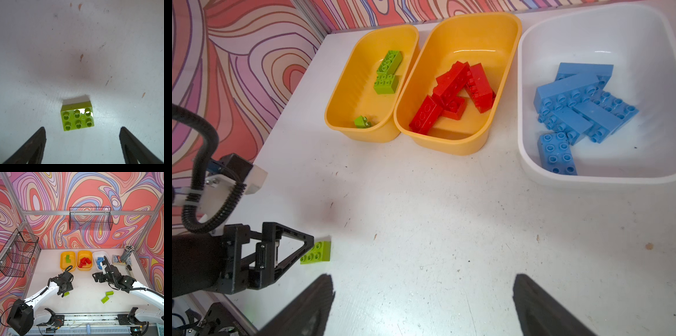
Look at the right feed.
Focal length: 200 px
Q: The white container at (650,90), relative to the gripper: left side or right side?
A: right
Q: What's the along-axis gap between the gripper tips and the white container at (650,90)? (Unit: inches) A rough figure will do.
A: 8
